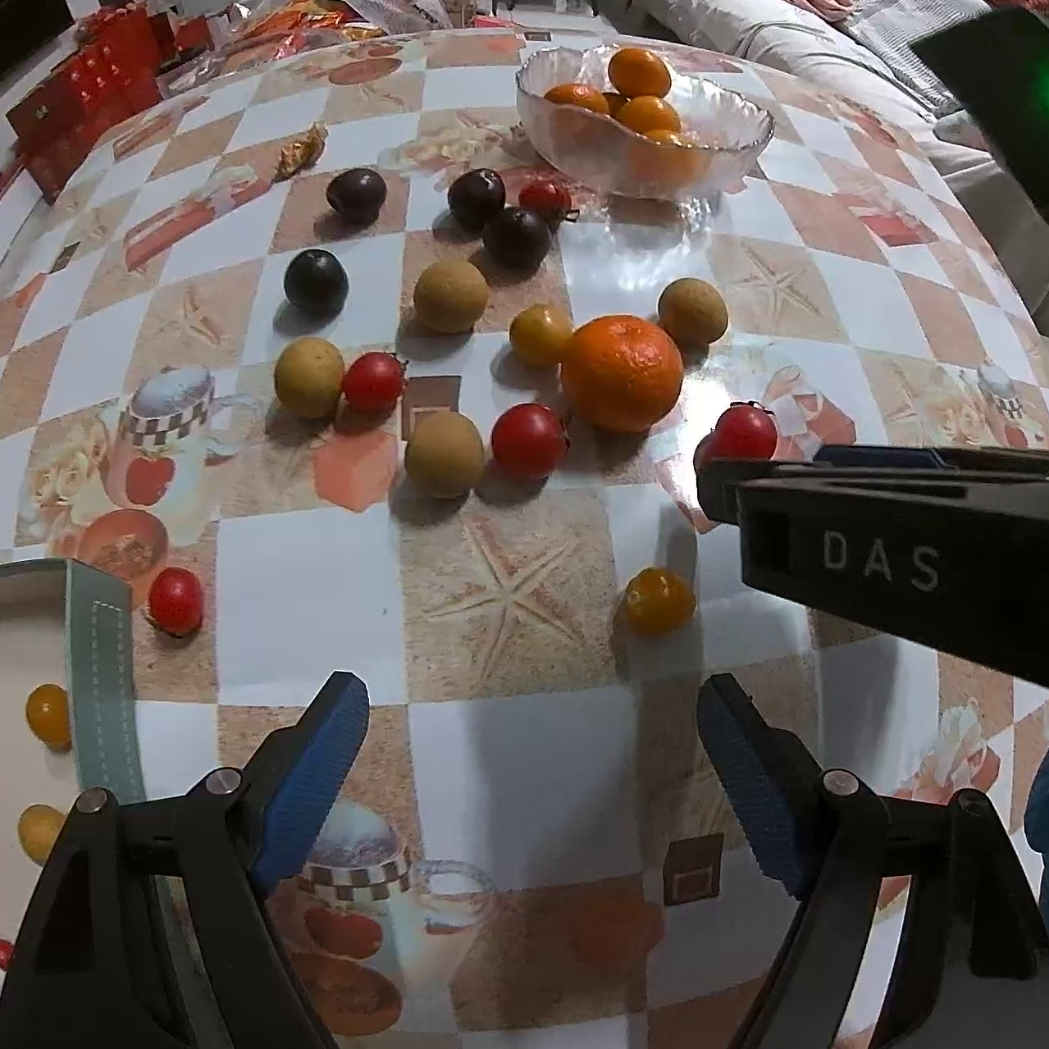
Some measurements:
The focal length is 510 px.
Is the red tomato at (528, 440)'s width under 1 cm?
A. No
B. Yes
A
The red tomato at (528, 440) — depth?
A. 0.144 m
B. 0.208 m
A
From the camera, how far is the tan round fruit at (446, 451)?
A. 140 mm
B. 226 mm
A
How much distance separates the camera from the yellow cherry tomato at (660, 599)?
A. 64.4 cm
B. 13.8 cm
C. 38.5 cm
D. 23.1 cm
B
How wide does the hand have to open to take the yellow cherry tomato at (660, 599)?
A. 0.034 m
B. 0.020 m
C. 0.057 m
B
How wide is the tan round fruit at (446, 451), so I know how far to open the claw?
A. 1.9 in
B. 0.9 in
B
